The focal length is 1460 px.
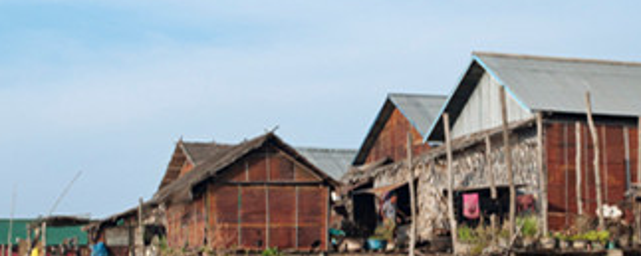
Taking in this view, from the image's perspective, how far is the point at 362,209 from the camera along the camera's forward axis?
41042 mm

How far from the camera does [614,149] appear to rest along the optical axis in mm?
36174

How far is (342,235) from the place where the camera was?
114ft

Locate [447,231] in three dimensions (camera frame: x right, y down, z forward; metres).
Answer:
(2.97, 2.42, 33.97)

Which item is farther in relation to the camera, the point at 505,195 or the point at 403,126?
the point at 403,126

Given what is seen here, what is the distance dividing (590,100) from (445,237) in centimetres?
732

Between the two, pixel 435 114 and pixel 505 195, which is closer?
pixel 505 195

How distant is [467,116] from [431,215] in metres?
4.50

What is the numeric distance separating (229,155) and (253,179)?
78cm

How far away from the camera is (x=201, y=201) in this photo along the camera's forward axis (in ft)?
110

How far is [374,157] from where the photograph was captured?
154 ft

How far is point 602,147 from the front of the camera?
118 ft

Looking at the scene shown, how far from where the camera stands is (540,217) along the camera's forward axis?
114 ft

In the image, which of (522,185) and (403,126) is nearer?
(522,185)

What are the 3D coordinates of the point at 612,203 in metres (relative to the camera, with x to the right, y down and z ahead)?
(7.26, 1.88, 35.85)

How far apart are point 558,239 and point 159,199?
457 inches

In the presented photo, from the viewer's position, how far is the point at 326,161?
177 ft

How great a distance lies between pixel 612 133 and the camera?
36.3m

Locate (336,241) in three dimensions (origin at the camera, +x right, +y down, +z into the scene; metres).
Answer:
(0.38, 2.68, 34.52)

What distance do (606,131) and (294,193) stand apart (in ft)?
27.3

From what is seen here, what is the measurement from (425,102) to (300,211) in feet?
45.0
